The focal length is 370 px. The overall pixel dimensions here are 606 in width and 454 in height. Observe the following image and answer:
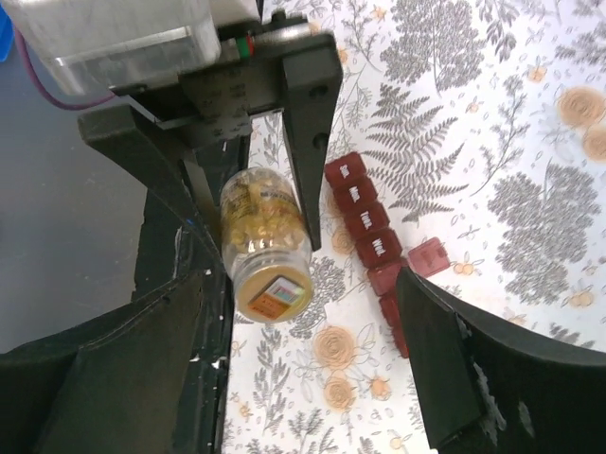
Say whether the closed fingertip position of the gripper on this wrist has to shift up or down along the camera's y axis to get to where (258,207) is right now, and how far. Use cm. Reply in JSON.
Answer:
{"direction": "up", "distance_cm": 3.2}

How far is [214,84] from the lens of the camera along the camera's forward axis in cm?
14.7

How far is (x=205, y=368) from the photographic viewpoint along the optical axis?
392mm

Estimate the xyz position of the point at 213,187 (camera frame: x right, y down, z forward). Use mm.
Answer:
(-105, -51, 435)

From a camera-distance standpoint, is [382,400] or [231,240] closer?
[231,240]

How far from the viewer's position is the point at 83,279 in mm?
454

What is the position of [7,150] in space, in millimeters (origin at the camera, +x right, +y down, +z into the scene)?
(-434, -118, 539)

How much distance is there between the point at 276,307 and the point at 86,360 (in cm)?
12.4

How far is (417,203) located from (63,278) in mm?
433

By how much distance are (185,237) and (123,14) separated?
36.6cm

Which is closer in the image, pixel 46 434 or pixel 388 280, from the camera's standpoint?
pixel 46 434

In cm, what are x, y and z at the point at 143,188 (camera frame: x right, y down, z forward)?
(-19.8, -5.3, 45.8)

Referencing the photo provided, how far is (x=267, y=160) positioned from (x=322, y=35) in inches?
11.29

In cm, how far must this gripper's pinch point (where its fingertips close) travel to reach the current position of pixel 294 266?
2.8

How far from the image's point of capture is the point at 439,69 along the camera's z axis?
0.390 m

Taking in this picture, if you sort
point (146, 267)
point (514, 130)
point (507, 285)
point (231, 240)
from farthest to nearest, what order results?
point (146, 267), point (514, 130), point (507, 285), point (231, 240)

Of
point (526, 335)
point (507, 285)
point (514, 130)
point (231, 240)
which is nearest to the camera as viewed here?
point (526, 335)

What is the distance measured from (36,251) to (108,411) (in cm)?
51.2

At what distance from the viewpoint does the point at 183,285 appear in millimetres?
125

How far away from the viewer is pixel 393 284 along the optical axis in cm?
33.7

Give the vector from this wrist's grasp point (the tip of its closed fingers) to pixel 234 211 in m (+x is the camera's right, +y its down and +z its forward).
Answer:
(-0.037, -0.030, 0.058)

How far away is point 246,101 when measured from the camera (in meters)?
0.173

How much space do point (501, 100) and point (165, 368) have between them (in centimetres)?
39.0

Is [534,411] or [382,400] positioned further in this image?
[382,400]

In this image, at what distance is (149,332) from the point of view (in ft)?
0.319

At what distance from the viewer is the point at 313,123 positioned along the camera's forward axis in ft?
0.537

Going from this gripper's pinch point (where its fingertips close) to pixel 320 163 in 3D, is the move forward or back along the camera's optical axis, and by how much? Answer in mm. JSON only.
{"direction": "forward", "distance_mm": 36}
